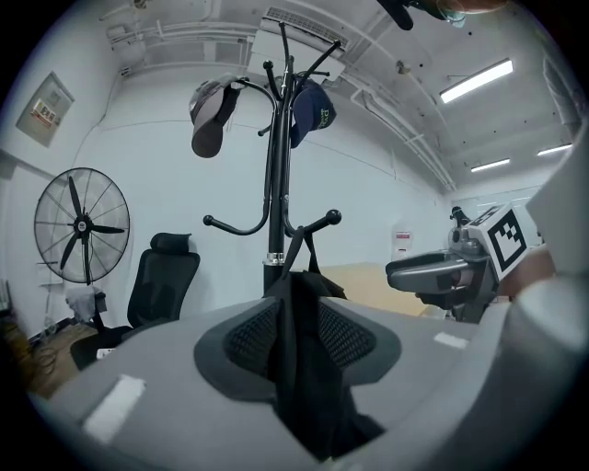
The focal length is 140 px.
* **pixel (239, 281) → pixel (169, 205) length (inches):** 33
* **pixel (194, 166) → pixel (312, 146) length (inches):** 46
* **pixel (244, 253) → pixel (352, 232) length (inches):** 46
